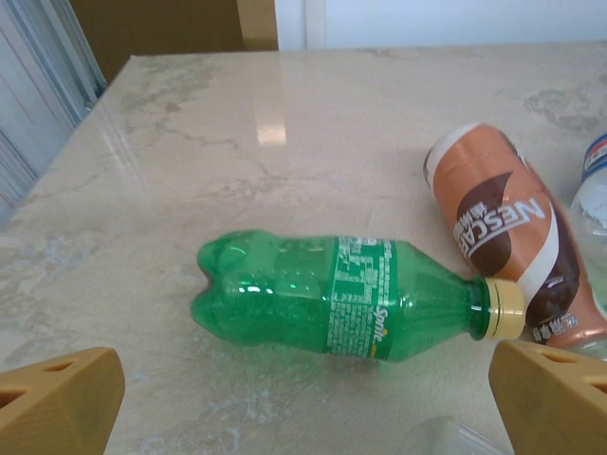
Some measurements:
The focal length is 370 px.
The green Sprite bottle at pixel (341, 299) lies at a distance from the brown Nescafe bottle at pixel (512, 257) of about 99 millimetres.
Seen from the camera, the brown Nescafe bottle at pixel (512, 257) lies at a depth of 193 millimetres.
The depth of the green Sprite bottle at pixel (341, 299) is 165 millimetres.
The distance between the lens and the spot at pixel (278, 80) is 420 millimetres.
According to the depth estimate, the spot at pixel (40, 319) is 229 millimetres from the camera.
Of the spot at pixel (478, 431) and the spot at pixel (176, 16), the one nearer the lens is the spot at pixel (478, 431).
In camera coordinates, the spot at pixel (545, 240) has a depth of 188 millimetres.
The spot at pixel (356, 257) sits 173 millimetres from the camera.
